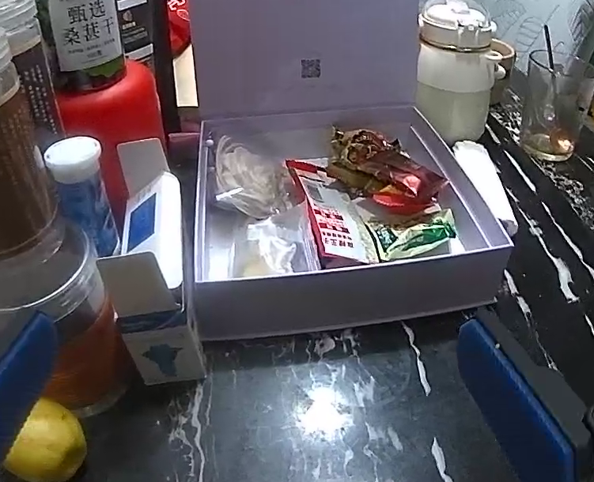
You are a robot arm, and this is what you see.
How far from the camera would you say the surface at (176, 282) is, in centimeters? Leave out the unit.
25.2
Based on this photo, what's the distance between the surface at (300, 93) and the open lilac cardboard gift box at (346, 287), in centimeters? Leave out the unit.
22.2
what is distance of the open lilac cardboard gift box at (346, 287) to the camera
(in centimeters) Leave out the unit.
31.1
